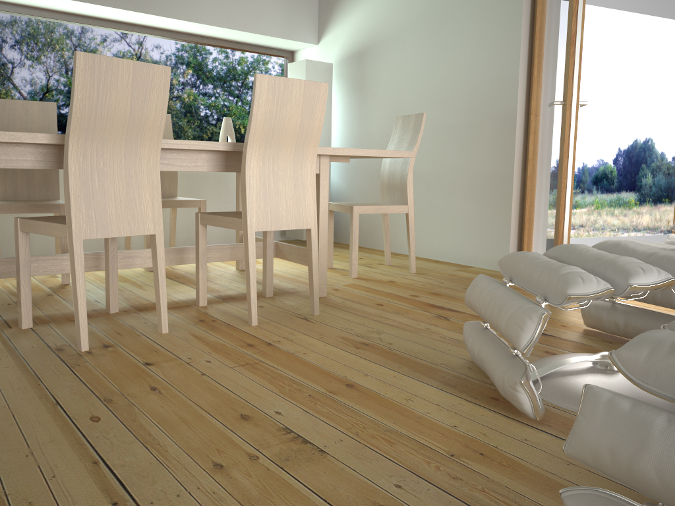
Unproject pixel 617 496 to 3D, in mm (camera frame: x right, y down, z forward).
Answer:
(441, 411, 920)

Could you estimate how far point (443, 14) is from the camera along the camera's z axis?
13.7 ft

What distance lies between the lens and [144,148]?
7.19ft

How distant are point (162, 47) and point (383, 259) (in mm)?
2593

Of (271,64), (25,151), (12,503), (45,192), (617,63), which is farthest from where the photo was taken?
(617,63)

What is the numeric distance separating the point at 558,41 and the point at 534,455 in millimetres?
2470

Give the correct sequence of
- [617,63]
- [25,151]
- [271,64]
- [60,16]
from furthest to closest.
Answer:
[617,63] → [271,64] → [60,16] → [25,151]

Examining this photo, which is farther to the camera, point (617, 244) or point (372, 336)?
point (372, 336)

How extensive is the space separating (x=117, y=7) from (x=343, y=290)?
277 cm

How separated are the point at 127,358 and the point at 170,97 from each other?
3503mm

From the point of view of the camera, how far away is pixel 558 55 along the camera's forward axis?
123 inches

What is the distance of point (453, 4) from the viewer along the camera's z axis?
4094mm

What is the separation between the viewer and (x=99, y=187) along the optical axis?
2076 mm

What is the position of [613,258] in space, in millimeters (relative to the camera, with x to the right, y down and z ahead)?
(768, 64, 1627)

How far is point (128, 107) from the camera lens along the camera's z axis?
208cm

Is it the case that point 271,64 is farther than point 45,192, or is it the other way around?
point 271,64

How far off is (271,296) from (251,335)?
2.28 feet

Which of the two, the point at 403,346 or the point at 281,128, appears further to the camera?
the point at 281,128

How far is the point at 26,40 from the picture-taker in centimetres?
430

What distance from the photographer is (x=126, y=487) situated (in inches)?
46.5

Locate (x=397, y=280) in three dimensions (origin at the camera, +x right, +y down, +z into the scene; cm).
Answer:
(36, 27, 349)

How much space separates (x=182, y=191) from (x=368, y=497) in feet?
12.7

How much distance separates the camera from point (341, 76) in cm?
511
